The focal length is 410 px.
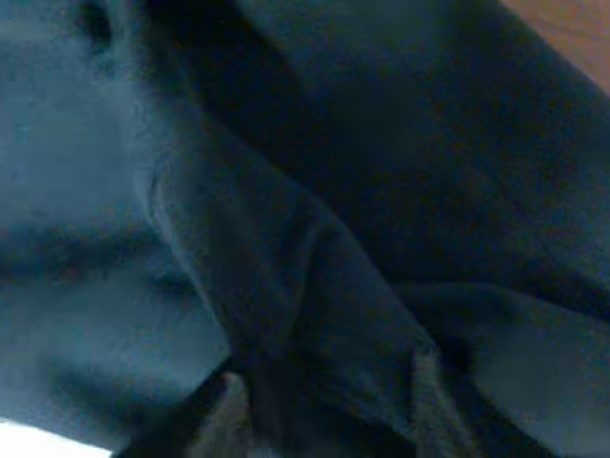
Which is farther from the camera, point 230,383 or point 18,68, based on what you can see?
point 18,68

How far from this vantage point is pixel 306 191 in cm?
11.2

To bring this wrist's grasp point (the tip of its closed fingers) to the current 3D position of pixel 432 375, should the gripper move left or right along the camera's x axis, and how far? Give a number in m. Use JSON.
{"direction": "right", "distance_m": 0.018}

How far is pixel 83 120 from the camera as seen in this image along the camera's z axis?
0.340 ft

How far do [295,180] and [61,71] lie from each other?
0.200ft

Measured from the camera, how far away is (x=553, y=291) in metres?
0.123

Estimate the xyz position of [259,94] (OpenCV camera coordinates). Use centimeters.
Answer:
(-1.1, -3.4, 10.6)

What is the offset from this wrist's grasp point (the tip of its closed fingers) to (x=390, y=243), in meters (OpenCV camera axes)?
(0.019, -0.030, 0.022)

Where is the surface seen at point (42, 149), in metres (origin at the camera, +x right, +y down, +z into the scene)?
(-0.065, -0.020, 0.106)

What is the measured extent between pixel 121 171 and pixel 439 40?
0.285 feet

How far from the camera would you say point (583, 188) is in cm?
11.3

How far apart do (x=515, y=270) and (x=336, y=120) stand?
0.229 ft

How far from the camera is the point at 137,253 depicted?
0.113m

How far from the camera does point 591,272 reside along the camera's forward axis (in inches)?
4.75

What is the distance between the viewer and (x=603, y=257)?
0.390 ft

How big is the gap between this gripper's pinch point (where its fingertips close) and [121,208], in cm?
6.8

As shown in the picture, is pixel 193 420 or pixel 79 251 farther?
pixel 79 251

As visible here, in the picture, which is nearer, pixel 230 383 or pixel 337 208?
pixel 230 383

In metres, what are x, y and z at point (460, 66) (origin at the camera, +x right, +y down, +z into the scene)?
(0.041, -0.042, 0.105)

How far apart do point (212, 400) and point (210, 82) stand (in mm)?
74

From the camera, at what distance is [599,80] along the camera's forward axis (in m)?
0.103

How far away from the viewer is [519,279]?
0.397 feet

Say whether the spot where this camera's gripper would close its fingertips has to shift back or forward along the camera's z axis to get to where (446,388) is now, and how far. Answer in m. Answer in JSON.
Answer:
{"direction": "back", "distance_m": 0.025}

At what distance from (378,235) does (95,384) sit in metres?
0.090

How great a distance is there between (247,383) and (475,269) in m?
0.074
